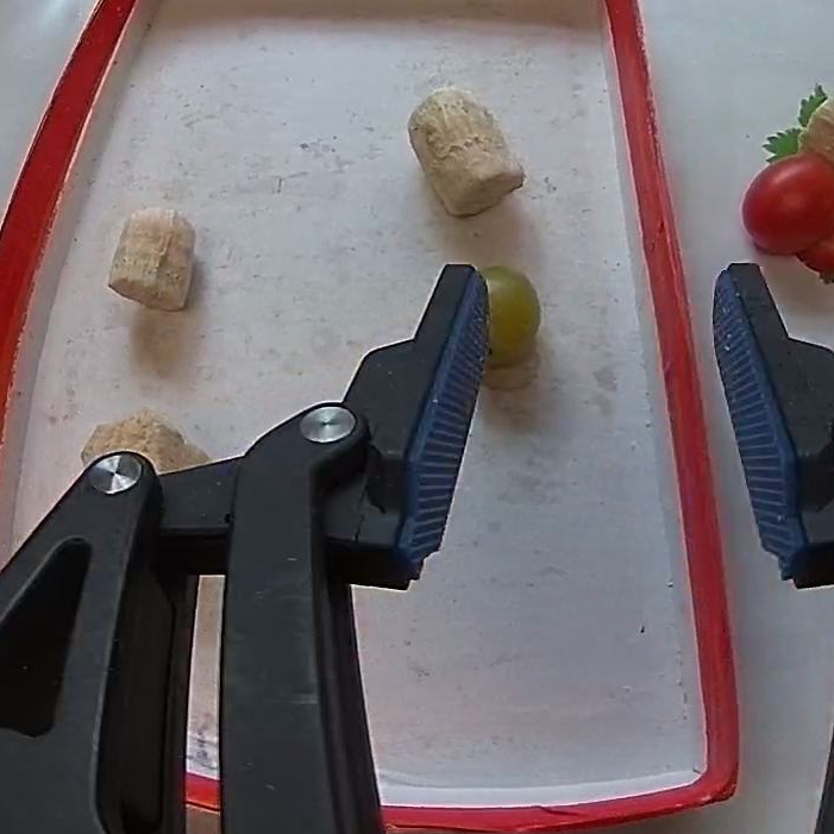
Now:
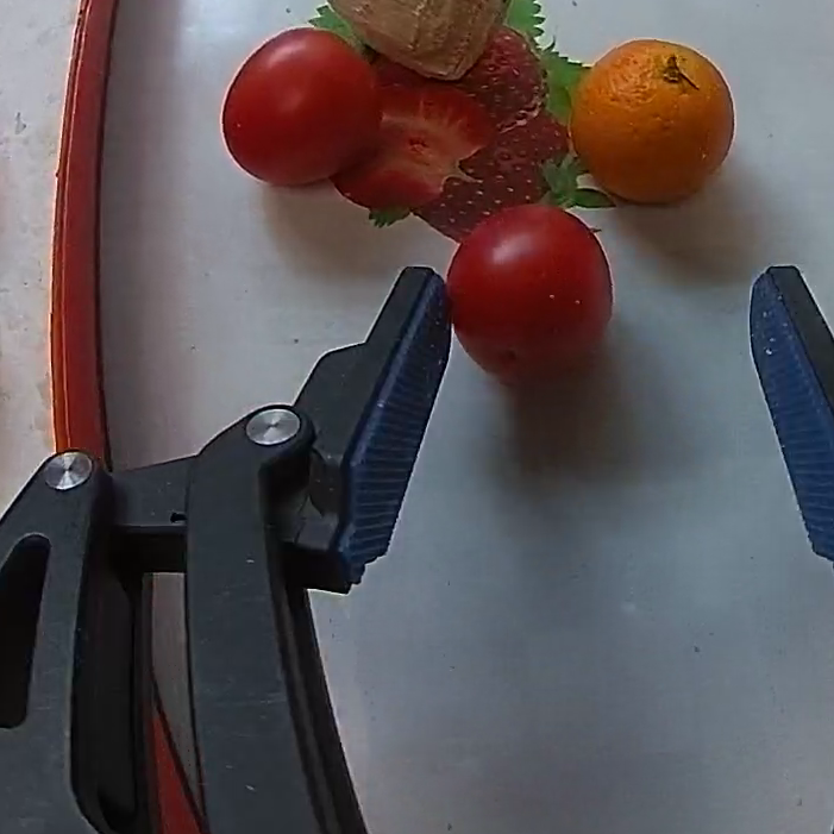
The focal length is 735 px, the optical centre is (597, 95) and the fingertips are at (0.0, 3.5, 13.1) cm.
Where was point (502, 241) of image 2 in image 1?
out of view
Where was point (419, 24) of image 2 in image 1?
out of view
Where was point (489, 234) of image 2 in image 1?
out of view
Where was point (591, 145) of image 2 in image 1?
out of view
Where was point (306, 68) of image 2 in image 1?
[806, 183]
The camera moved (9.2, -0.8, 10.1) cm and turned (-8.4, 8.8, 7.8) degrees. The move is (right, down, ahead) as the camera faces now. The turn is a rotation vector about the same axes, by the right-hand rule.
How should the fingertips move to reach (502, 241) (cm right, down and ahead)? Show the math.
Match in image 1: out of view, so can't triangulate
Depth by eye ≈ 12.4 cm
Right of the camera = (x - centre x) * depth / focal length = (502 - 597) * 12.4 / 735 = -1.6 cm
Down from the camera = (y - centre y) * depth / focal length = (241 - 95) * 12.4 / 735 = 2.5 cm
From the fingertips = (right, down, depth) - fingertips = (-1.6, 2.5, 12.4) - (0.0, 3.5, 13.1) = (-1.6, -1.0, -0.7) cm
Would closing now pinch that exact spot? maybe
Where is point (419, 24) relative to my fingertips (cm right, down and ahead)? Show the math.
Match in image 1: out of view, so can't triangulate
Depth by eye ≈ 15.1 cm
Right of the camera = (x - centre x) * depth / focal length = (419 - 597) * 15.1 / 735 = -3.7 cm
Down from the camera = (y - centre y) * depth / focal length = (24 - 95) * 15.1 / 735 = -1.5 cm
From the fingertips = (right, down, depth) - fingertips = (-3.7, -1.5, 15.1) - (0.0, 3.5, 13.1) = (-3.7, -5.0, 2.0) cm
Would closing now pinch that exact spot? no
